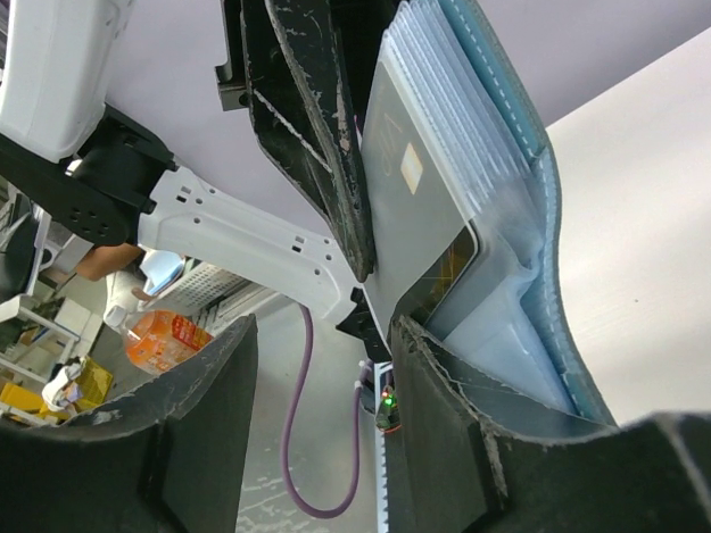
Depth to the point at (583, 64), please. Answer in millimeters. Somewhere near 628 millimeters.
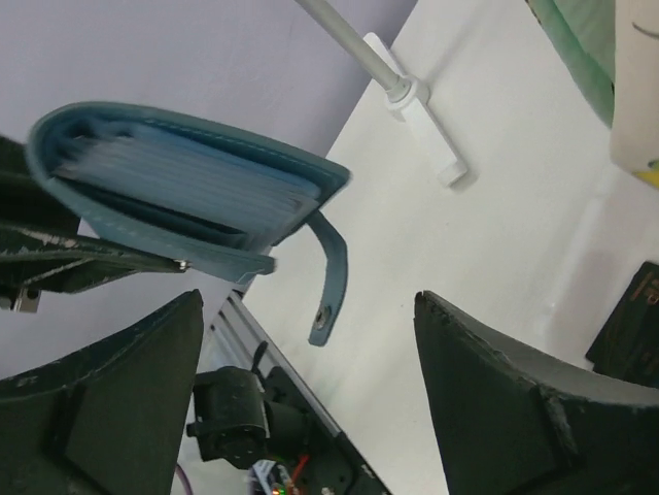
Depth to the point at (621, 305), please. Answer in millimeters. Somewhere near 343 millimeters.
